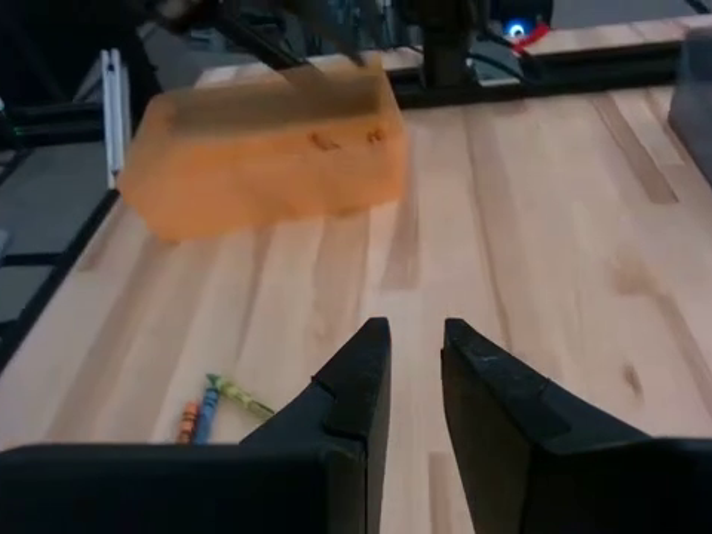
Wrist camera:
- How much reach is still needed along the approach axis to get level with the orange bin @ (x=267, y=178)?
- Measured along the approach axis, the fingertips are short of the orange bin by 31.4 cm.
- How far should the hand move laterally to line up with the orange bin?
- To be in line with the orange bin, the fingertips should slide 10.5 cm left.
- Work out whether, in its camera frame, the gripper shifts up or down to point straight at the blue crayon.
- In the wrist camera image, pointing straight at the blue crayon requires the gripper to move down.
- left or right of the gripper, the blue crayon?
- To center on the blue crayon, the arm must translate left.
